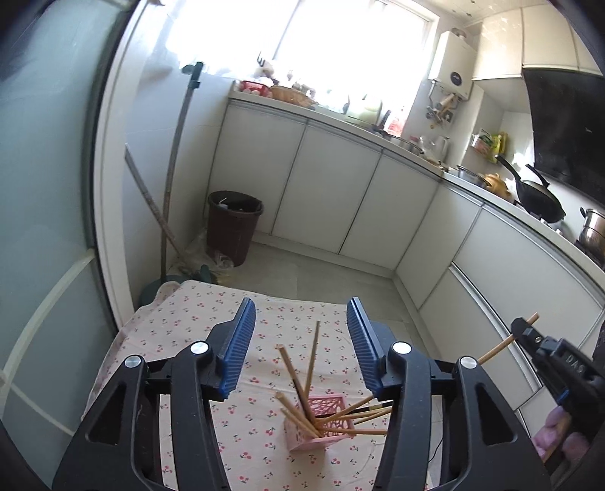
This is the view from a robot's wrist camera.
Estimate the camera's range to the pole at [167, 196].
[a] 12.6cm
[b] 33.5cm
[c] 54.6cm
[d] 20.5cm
c
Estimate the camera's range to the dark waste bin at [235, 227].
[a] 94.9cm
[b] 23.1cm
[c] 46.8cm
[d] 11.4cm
a
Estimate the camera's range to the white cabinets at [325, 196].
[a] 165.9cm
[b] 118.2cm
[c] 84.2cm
b
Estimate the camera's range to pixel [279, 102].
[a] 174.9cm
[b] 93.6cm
b
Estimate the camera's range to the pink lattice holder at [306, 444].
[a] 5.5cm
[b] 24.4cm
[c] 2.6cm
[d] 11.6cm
b
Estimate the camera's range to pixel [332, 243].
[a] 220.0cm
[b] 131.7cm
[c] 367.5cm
b
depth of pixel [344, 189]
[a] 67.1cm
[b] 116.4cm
b
